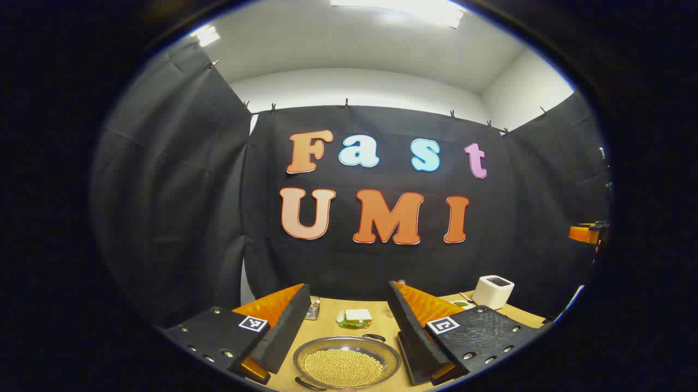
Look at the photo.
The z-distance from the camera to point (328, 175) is 90 cm.
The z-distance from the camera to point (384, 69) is 150 cm.
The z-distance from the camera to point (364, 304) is 72 cm.
